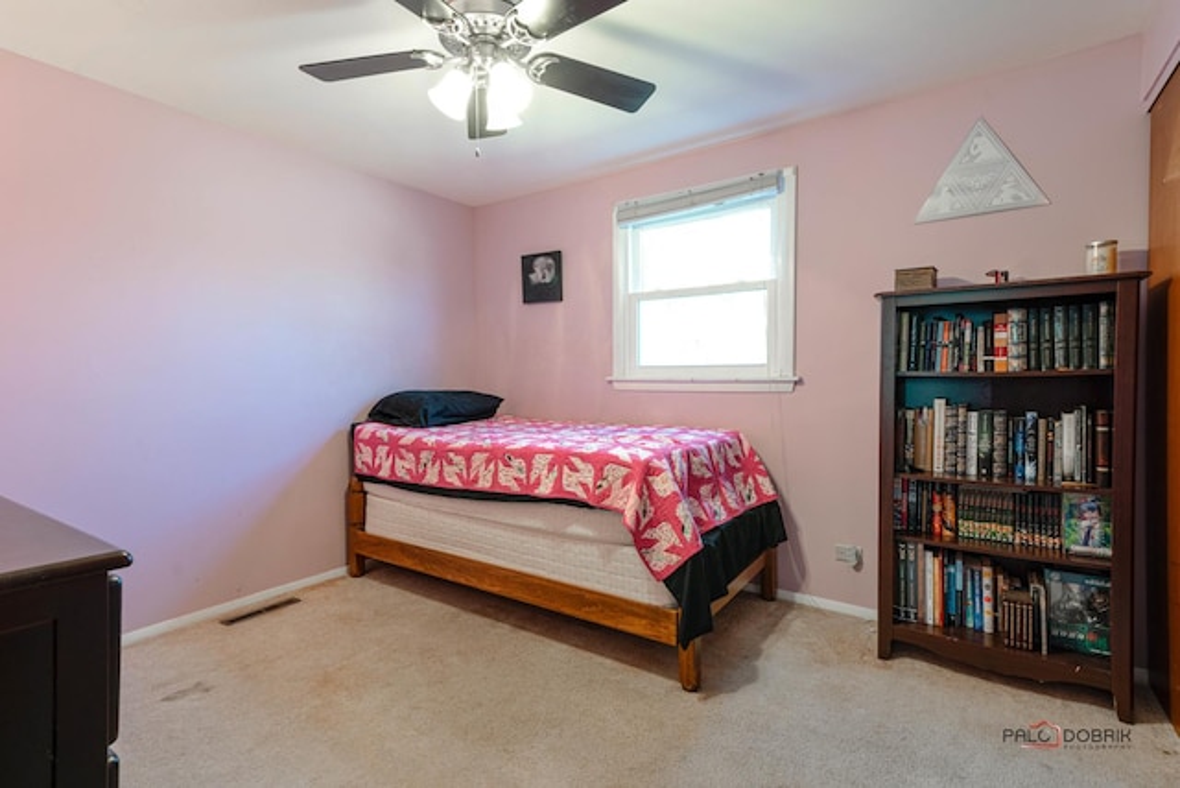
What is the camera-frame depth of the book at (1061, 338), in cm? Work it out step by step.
Edge pixels: (1059, 305), (1061, 370)
Physical size across the line of sight ≈ 22.6 cm
Size in the image = √((1061 − 1059)² + (370 − 305)²) = 65 px
Focal length ≈ 550 px
Distance from the camera = focal length × physical size / size in the image = 550 × 22.6 / 65 = 191.2 cm
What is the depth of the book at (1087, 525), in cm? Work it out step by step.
Edge pixels: (1087, 492), (1087, 556)
Physical size across the line of sight ≈ 22.0 cm
Size in the image = 556 − 492 = 64 px
Distance from the camera = focal length × physical size / size in the image = 550 × 22.0 / 64 = 189.1 cm
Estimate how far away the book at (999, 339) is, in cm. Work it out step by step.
Edge pixels: (1001, 312), (1001, 372)
Physical size across the line of sight ≈ 22.1 cm
Size in the image = 372 − 312 = 60 px
Distance from the camera = focal length × physical size / size in the image = 550 × 22.1 / 60 = 202.6 cm
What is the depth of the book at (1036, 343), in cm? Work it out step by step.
Edge pixels: (1035, 308), (1034, 370)
Physical size across the line of sight ≈ 22.2 cm
Size in the image = √((1035 − 1034)² + (370 − 308)²) = 62 px
Distance from the camera = focal length × physical size / size in the image = 550 × 22.2 / 62 = 196.9 cm
